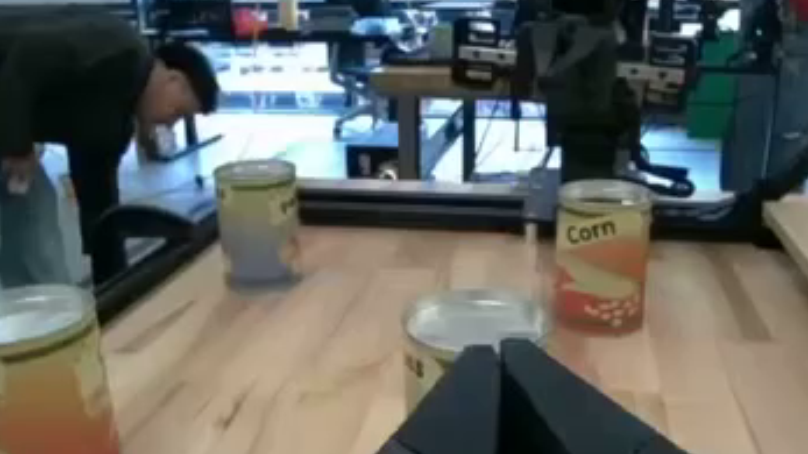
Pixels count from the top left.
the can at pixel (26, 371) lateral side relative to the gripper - Left.
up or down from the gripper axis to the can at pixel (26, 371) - Down.
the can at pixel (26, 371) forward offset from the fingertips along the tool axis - 20 centimeters.
